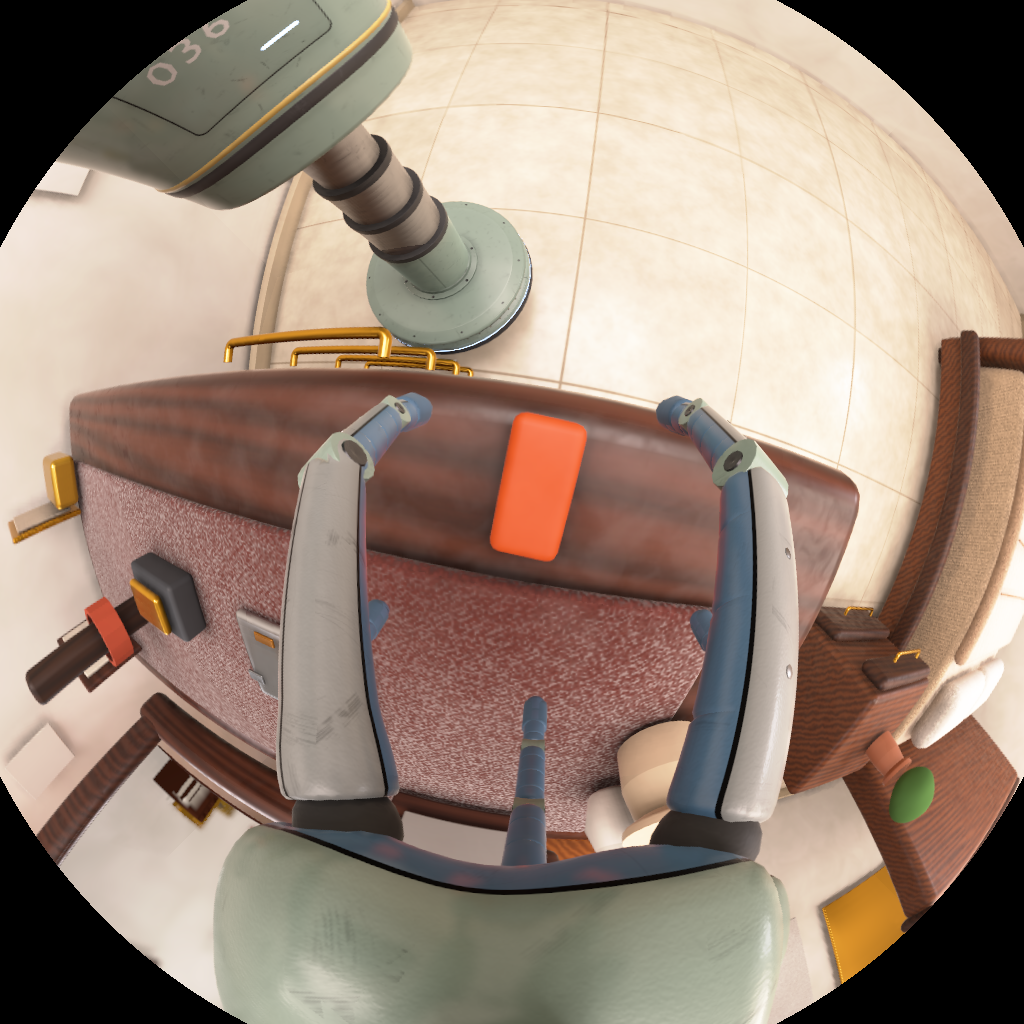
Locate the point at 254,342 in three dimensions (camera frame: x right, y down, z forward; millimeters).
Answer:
(-425, -280, 414)

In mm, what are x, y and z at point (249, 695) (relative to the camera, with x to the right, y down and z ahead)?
(-398, 278, 369)

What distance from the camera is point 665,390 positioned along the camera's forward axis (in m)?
0.990

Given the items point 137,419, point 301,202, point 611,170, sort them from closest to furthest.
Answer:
1. point 137,419
2. point 611,170
3. point 301,202

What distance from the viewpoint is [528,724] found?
17.5 cm

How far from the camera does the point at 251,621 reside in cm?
29.4

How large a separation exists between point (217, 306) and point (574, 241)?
1244 millimetres

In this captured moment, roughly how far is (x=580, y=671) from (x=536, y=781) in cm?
16.0

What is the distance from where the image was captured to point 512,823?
97 mm

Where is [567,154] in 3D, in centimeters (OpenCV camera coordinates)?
(19.6, -126.5, 74.9)

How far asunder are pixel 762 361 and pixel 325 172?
1.297 metres

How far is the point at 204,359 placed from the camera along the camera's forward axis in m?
0.778

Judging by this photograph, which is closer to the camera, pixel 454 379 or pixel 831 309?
pixel 454 379

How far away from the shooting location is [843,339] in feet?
2.662

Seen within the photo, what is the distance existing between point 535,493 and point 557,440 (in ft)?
0.124

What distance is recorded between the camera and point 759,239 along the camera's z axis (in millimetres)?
759

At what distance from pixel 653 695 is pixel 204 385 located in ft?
1.894

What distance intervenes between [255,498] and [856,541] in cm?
201.4

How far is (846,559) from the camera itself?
107.2cm

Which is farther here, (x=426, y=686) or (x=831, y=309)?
(x=831, y=309)

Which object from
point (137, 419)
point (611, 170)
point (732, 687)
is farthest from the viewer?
point (611, 170)

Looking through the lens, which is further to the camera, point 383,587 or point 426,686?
point 426,686

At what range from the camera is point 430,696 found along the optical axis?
0.308 meters
